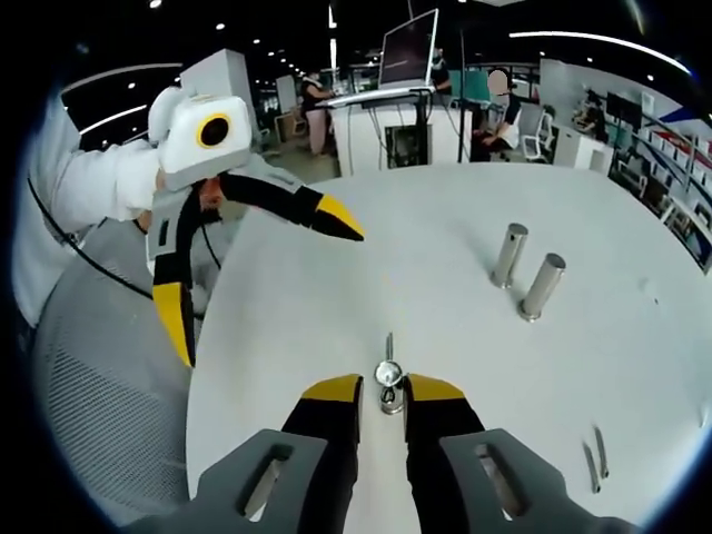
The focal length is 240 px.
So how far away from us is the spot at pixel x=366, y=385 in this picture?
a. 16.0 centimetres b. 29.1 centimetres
a. 16.0 centimetres
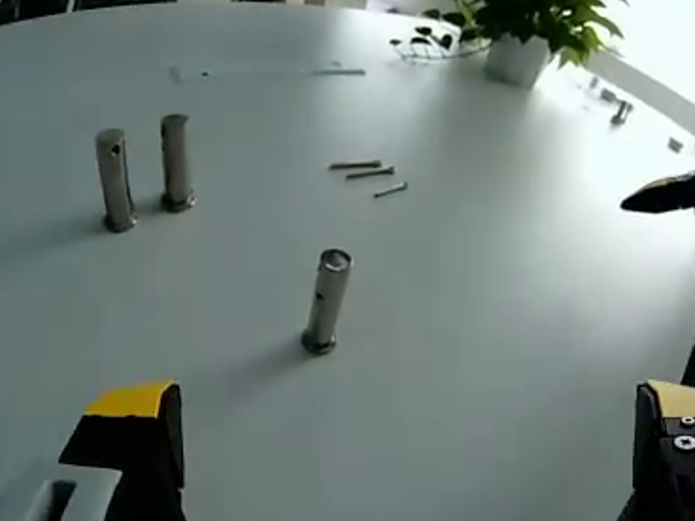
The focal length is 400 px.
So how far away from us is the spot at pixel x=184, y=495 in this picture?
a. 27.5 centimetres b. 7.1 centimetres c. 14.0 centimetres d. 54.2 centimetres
c. 14.0 centimetres
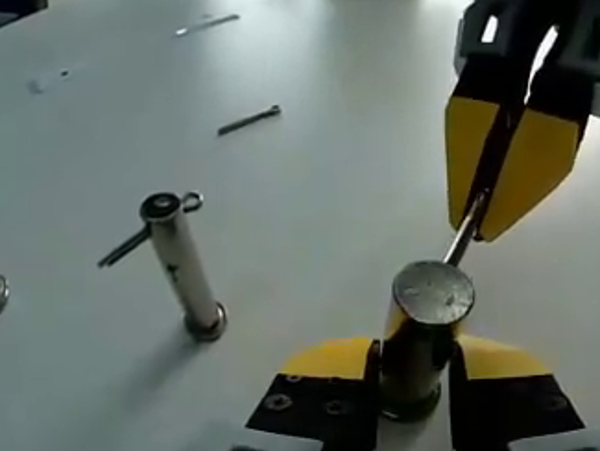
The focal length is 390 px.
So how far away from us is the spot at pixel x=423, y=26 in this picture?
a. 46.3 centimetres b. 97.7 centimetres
a. 46.3 centimetres
